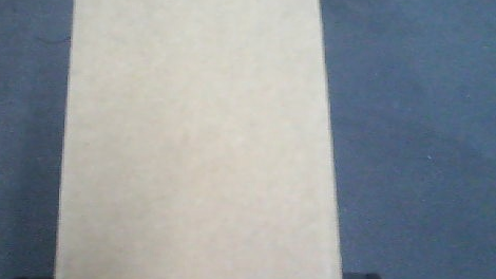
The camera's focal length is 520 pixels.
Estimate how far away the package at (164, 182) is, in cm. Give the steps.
Real span: about 4.6 cm
Edges: (61, 182), (334, 182)
Apparent span = 334 - 61 = 273 px
Distance = focal length * real span / apparent span = 520 * 4.6 / 273 = 8.8 cm
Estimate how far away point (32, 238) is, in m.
0.432
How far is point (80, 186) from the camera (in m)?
0.090
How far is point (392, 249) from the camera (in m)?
0.459
